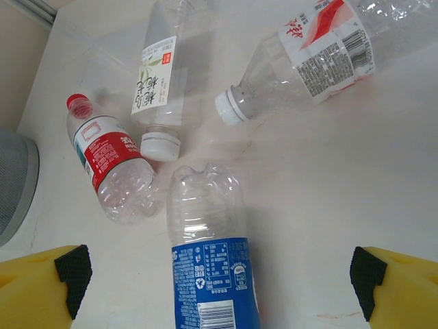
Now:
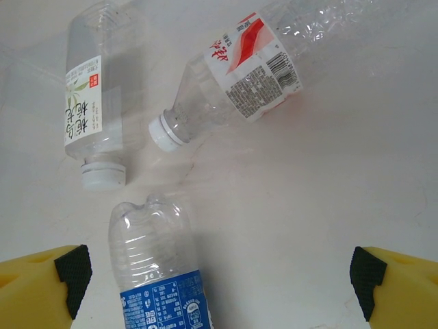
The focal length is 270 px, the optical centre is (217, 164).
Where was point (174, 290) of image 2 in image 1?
[223, 251]
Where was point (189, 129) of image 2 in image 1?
[254, 104]
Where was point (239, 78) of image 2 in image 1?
[312, 54]
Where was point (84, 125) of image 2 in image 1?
[151, 98]
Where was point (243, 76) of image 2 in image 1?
[317, 52]
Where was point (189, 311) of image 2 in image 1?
[235, 272]
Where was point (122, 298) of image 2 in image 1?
[174, 252]
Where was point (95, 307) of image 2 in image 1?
[142, 265]
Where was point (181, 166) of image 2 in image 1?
[239, 143]
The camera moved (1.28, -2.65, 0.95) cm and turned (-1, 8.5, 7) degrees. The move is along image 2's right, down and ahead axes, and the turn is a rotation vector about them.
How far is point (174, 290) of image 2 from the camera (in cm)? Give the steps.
Match in image 1: (223, 251)
Lens distortion: small
Without the rotation = (223, 251) rotated by (1, -8.5, -7) degrees = (193, 247)
Disparity in y = 247 - 290 = -43 px
Pixels from centre = 247 - 164 = 83 px
Depth = (focal length × move down - pixels from centre × move ahead) / disparity = (270 × (-2.65) - 83 × 0.95) / (-43) = (-715.5 - 78.85) / (-43) = -794.35 / (-43) = 18.5 cm
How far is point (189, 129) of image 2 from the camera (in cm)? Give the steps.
Match in image 1: (254, 104)
Lens distortion: small
Without the rotation = (254, 104) rotated by (1, -8.5, -7) degrees = (206, 98)
Disparity in y = 98 - 129 = -31 px
Pixels from centre = 98 - 164 = -66 px
Depth = (focal length × move down - pixels from centre × move ahead) / disparity = (270 × (-2.65) - (-66) × 0.95) / (-31) = (-715.5 - (-62.7)) / (-31) = -652.8 / (-31) = 21.1 cm
